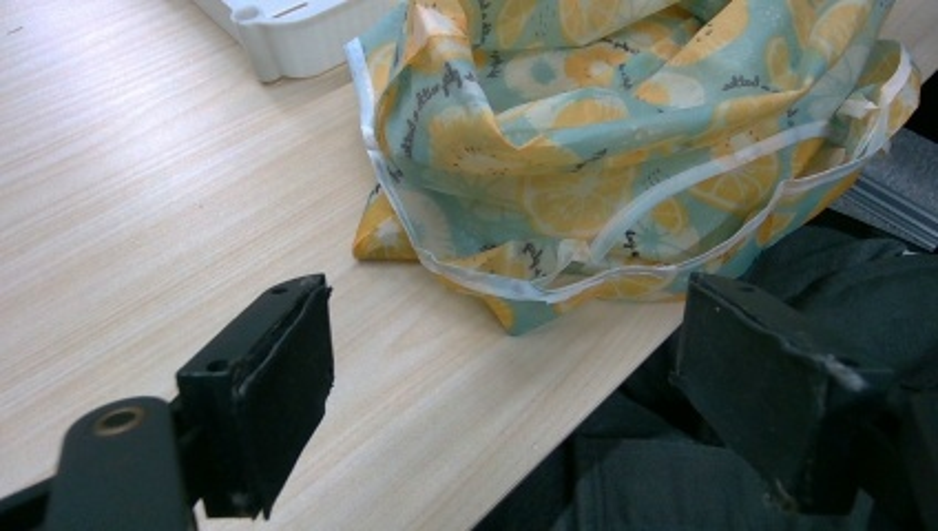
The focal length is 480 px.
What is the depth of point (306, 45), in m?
0.255
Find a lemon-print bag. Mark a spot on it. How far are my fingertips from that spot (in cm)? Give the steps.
Where the fingertips would meet: at (510, 297), depth: about 11.4 cm
Lemon-print bag: at (618, 142), depth: about 13.5 cm
Ahead = object depth - fingertip depth = 13.5 - 11.4 = 2.1 cm
Right of the fingertips: about 3.2 cm
Down from the fingertips: about -4.2 cm
Straight-line distance = sqrt(ahead^2 + right^2 + down^2) = sqrt(2.1^2 + 3.2^2 + (-4.2)^2) = 5.7 cm
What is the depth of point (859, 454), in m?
0.063
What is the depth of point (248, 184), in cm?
23.2
